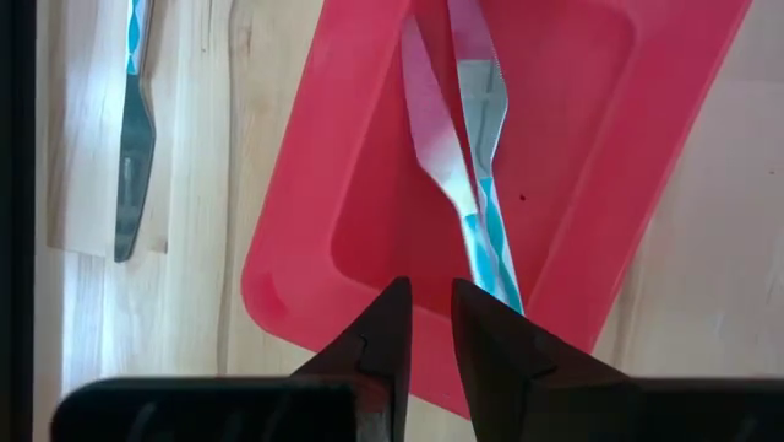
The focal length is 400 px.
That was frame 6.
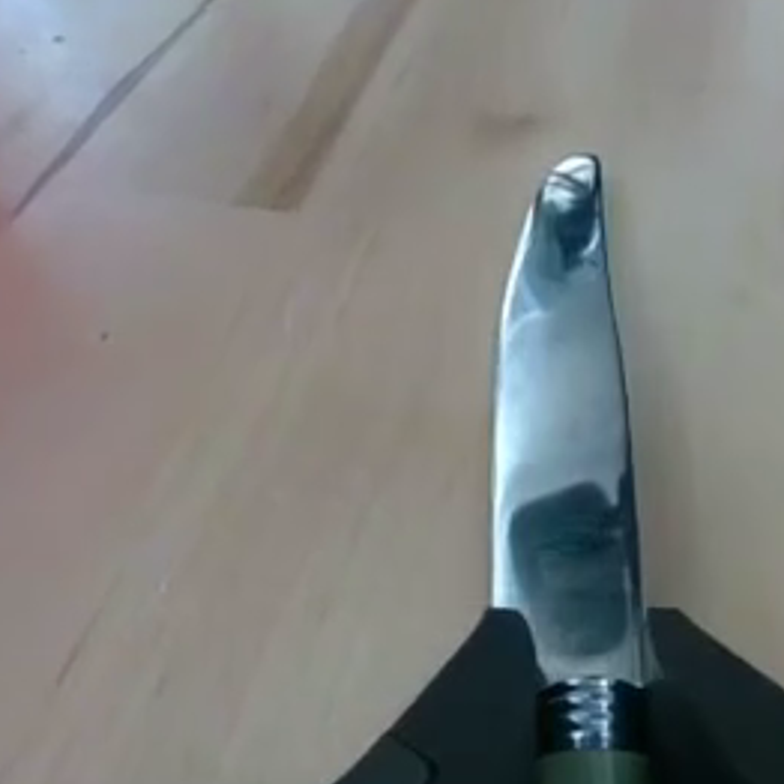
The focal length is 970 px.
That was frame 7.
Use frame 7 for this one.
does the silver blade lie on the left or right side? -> right
